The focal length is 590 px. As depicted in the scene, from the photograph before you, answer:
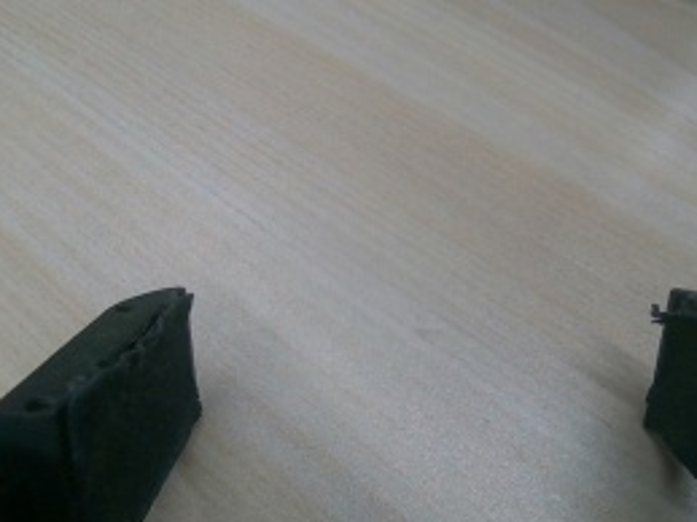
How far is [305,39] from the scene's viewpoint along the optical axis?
5.91 inches

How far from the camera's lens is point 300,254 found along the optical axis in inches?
4.64

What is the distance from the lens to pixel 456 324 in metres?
0.109

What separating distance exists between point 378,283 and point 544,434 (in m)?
0.041

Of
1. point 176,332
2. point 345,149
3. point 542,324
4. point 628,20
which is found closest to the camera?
point 176,332

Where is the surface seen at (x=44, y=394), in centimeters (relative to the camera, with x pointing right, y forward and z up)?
(-3.1, 6.1, -1.4)

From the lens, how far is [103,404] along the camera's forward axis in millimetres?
64

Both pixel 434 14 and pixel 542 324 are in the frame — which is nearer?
pixel 542 324

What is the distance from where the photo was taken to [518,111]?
5.37 inches

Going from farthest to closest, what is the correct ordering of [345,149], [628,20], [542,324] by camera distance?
[628,20] → [345,149] → [542,324]

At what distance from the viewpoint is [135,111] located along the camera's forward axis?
13.9 cm

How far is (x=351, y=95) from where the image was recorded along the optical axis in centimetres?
14.0

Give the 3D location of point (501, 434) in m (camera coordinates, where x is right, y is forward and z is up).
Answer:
(0.026, 0.098, -0.030)

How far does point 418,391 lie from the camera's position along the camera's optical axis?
103mm

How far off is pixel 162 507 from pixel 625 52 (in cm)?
14.5

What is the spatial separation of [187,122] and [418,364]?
0.254ft

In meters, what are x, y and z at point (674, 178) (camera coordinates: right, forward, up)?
(0.071, 0.125, 0.018)

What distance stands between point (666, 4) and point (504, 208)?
8.4 centimetres

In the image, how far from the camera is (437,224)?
121 mm

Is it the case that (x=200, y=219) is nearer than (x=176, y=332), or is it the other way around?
(x=176, y=332)

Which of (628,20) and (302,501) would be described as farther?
(628,20)

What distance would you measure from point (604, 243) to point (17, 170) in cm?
12.6

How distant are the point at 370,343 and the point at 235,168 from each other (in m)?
0.050
